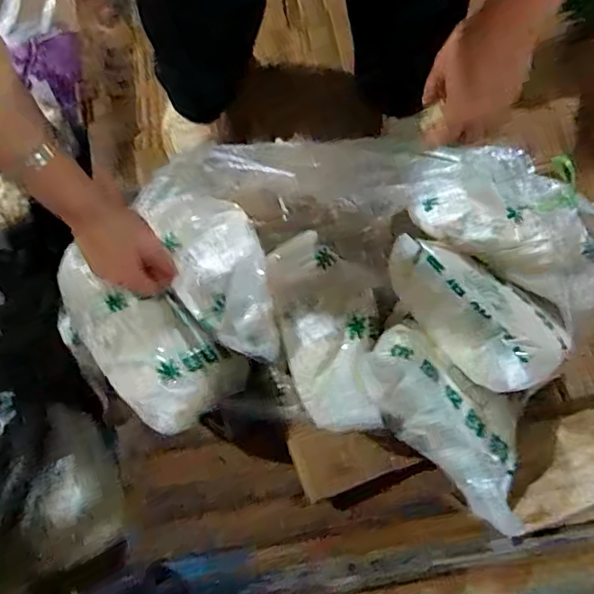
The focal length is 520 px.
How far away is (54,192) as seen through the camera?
1.410 ft

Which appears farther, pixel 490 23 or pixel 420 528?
pixel 420 528

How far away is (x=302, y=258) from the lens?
2.049 ft

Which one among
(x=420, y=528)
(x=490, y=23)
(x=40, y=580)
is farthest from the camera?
(x=40, y=580)

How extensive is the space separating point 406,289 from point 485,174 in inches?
6.54

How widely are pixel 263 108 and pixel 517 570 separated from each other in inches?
28.02

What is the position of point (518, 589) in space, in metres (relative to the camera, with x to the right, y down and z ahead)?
(0.191, 0.251, 0.444)

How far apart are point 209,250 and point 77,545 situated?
0.723 metres

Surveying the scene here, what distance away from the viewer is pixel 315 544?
0.693 meters

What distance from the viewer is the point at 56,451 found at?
99.4cm

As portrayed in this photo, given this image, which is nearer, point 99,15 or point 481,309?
point 481,309

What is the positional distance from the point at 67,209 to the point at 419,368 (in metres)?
0.378

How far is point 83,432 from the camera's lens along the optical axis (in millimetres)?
1058

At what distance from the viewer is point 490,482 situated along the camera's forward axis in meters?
0.540

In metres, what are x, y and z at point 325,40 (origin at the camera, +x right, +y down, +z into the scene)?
(0.048, -0.436, 0.878)

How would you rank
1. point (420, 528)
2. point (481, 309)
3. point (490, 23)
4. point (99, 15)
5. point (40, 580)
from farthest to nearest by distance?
1. point (40, 580)
2. point (99, 15)
3. point (420, 528)
4. point (481, 309)
5. point (490, 23)

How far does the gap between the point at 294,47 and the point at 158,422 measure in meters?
0.655

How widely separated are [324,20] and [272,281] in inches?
20.79

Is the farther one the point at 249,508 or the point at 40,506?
the point at 40,506

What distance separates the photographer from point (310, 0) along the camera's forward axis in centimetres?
88.6

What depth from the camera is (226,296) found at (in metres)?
0.613

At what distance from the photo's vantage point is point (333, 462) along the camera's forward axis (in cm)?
69.7

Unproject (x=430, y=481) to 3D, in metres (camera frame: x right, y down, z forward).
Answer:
(0.189, 0.261, 0.730)
